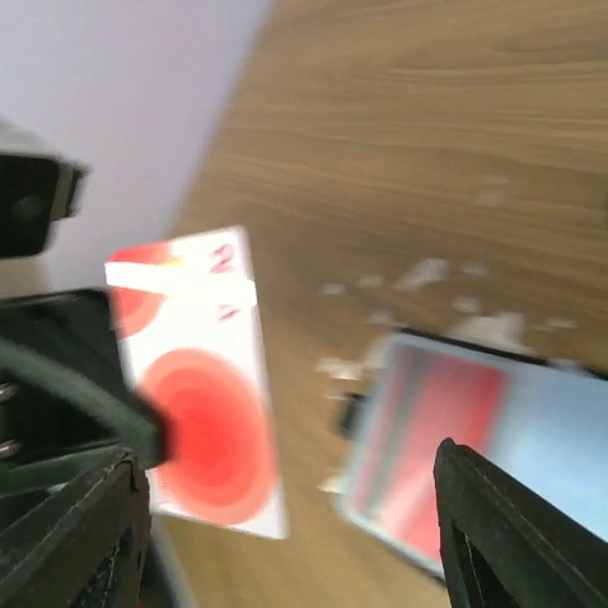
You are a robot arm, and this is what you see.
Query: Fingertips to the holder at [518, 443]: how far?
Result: About 5.4 inches from the holder at [518, 443].
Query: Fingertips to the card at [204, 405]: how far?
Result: About 2.1 inches from the card at [204, 405].
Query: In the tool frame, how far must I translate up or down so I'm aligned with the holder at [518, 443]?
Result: Move the gripper 2.5 inches down.
